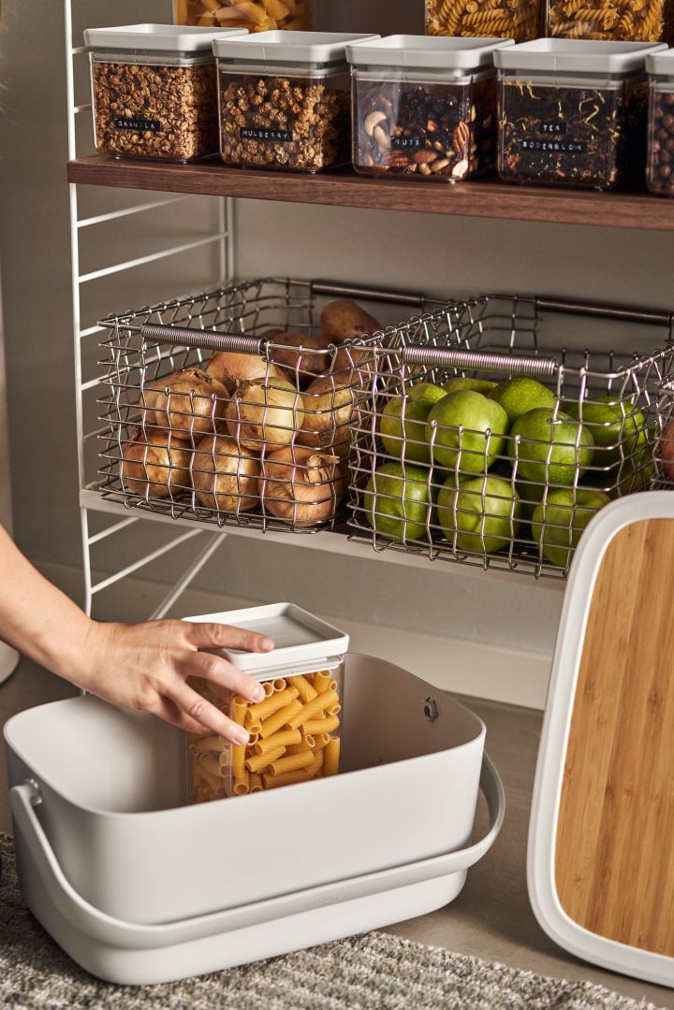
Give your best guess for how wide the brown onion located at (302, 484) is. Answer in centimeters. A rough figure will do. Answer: 7cm
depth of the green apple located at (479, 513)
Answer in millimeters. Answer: 1470mm
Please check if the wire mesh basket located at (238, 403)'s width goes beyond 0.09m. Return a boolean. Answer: True
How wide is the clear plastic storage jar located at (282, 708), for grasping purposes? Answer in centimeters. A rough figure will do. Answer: 12cm
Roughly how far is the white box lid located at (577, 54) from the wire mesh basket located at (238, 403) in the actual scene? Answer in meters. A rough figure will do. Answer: 0.38m
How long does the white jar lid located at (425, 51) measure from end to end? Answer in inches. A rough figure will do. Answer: 5in
